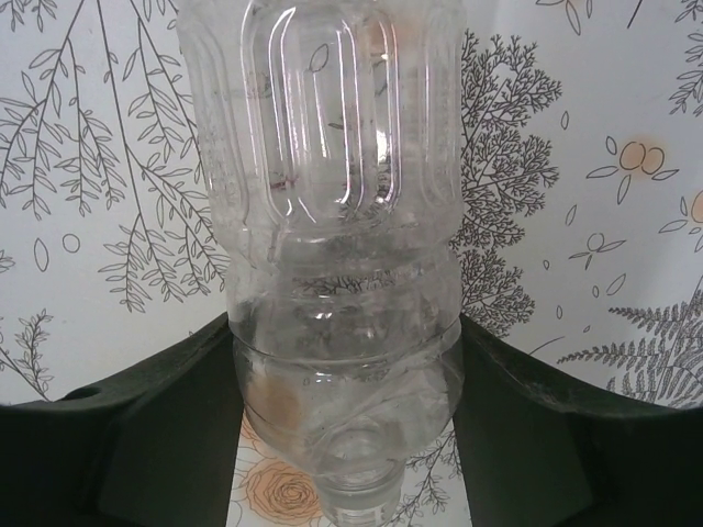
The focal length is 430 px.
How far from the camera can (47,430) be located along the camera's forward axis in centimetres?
4.8

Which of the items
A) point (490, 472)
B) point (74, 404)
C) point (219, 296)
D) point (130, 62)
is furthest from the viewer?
point (219, 296)

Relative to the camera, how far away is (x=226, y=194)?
139 mm

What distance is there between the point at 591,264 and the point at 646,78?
64 millimetres

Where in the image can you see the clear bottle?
(342, 220)

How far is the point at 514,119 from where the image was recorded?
140mm

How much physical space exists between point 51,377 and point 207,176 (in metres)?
0.098

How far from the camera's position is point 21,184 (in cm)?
13.5

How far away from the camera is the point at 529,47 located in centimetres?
13.3

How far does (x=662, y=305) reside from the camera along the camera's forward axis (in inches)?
6.63

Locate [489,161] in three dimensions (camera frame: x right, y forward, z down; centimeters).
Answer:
(4.5, 14.4, -3.3)

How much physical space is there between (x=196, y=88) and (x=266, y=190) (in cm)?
3.7

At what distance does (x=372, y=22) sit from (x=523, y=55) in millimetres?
48

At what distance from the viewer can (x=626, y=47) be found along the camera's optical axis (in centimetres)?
13.5

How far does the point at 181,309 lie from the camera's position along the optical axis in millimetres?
153

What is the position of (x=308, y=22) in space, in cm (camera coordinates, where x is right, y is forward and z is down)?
(-1.3, 12.1, -6.8)

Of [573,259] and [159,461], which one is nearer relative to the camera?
[159,461]

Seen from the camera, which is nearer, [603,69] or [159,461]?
[159,461]
